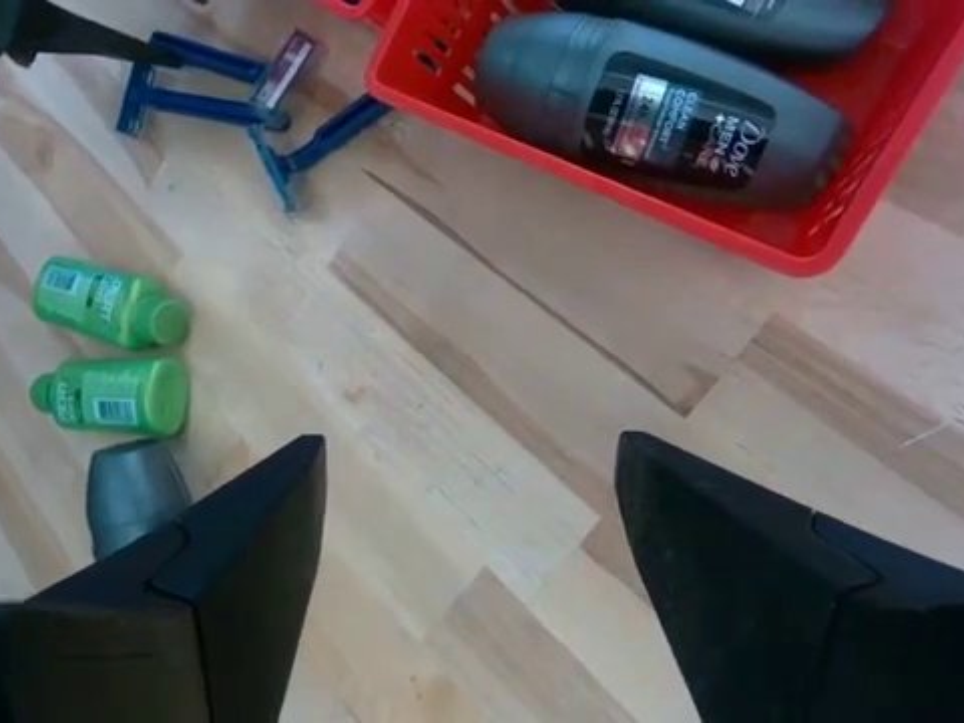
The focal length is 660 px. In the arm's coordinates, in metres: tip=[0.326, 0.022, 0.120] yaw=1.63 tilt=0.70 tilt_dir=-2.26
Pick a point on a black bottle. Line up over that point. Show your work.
Black bottle: pixel (601, 89)
Going straight down, the gripper lands at: (656, 447)
Error right in the picture ≈ -0.003 m
Error up in the picture ≈ 0.105 m
Picture right, in the arm's axes = (cos(yaw), sin(yaw)) = (cos(1.63), sin(1.63)) = (-0.059, 0.998)
Picture up, in the arm's axes = (-sin(yaw), cos(yaw)) = (-0.998, -0.059)
Move = error right × picture right + error up × picture up = -0.003 × (-0.059, 0.998) + 0.105 × (-0.998, -0.059) = (-0.105, -0.009) m
Goal = tip + move = (0.326, 0.022) + (-0.105, -0.009) = (0.221, 0.013) m
Distance to move = √((-0.105)² + (-0.009)²) = 0.105 m
Already lined up (within 0.02 m)? 0.105 ≥ 0.02, so no
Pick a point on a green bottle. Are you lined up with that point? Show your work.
Green bottle: pixel (111, 304)
Going straight down, the gripper lands at: (656, 447)
Error right in the picture ≈ -0.244 m
Error up in the picture ≈ 0.065 m
Picture right, in the arm's axes = (cos(yaw), sin(yaw)) = (cos(1.63), sin(1.63)) = (-0.059, 0.998)
Picture up, in the arm's axes = (-sin(yaw), cos(yaw)) = (-0.998, -0.059)
Move = error right × picture right + error up × picture up = -0.244 × (-0.059, 0.998) + 0.065 × (-0.998, -0.059) = (-0.050, -0.247) m
Goal = tip + move = (0.326, 0.022) + (-0.050, -0.247) = (0.276, -0.225) m
Distance to move = √((-0.050)² + (-0.247)²) = 0.252 m
Lined up (within 0.02 m)? 0.252 ≥ 0.02, so no
